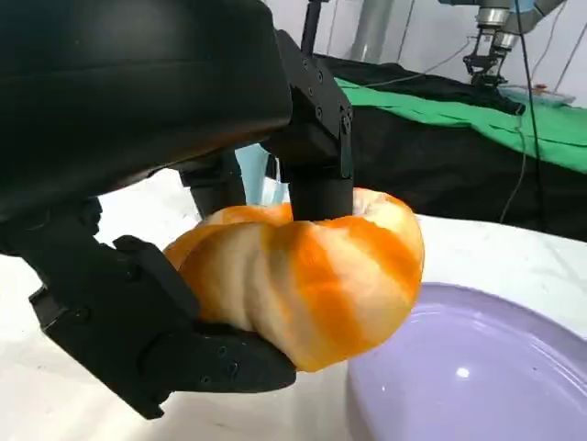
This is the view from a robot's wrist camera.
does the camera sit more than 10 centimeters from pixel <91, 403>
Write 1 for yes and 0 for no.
1

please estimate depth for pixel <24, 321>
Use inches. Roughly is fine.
It's roughly 9 inches from the lens.

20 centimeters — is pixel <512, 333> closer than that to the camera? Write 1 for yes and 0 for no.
0

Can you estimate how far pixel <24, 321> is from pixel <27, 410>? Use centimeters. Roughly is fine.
I'd say 7 centimeters.

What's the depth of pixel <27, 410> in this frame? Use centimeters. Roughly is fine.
18 centimeters from the camera.

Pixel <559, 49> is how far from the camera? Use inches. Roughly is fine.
I'd estimate 66 inches.

